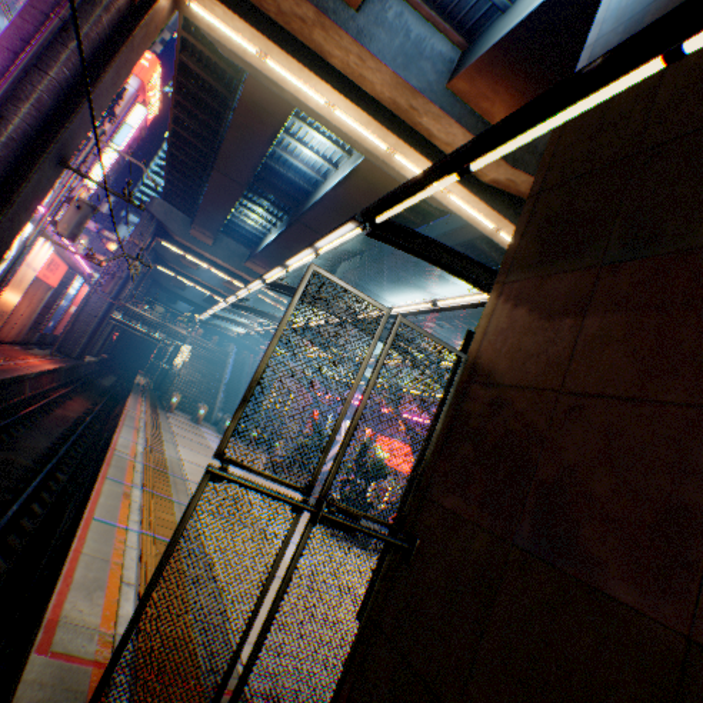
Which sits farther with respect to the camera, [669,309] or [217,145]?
[217,145]

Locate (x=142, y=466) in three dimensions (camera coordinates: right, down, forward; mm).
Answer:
(-6350, 3435, 14206)

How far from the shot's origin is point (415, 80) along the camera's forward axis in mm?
12742

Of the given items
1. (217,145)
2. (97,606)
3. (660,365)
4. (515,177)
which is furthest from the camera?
(217,145)

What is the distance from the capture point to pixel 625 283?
4.53 metres

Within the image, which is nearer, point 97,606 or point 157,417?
point 97,606

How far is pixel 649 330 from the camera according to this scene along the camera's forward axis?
13.4 feet

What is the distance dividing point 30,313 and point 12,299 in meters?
7.73

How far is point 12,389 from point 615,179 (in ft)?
75.1

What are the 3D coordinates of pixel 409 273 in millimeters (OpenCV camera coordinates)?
(4179, -5694, 32554)

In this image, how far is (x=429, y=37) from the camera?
12.9 metres

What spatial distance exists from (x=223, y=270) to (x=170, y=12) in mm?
31524

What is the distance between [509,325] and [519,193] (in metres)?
12.0

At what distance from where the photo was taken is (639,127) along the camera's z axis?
530cm

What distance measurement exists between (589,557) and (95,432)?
22.8 m

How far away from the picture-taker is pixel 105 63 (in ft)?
35.4

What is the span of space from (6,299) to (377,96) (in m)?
17.9

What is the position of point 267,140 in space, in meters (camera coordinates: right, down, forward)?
(-3.84, -9.74, 20.30)

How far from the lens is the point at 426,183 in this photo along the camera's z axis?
5.64m

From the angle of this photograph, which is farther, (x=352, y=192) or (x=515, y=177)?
(x=352, y=192)

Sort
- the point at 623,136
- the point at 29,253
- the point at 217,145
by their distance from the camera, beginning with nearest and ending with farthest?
1. the point at 623,136
2. the point at 29,253
3. the point at 217,145

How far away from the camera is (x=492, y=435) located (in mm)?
5201

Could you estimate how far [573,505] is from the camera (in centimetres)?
402
